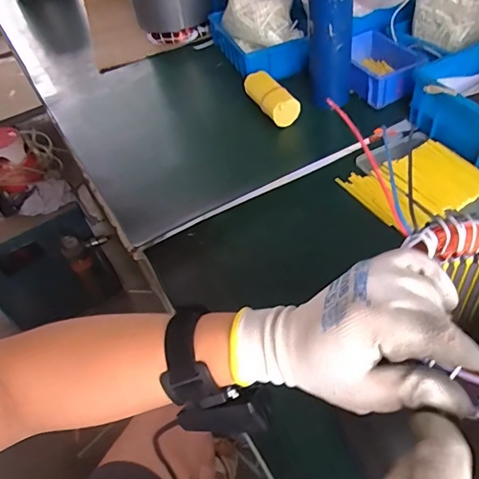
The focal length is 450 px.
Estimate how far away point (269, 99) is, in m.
0.688
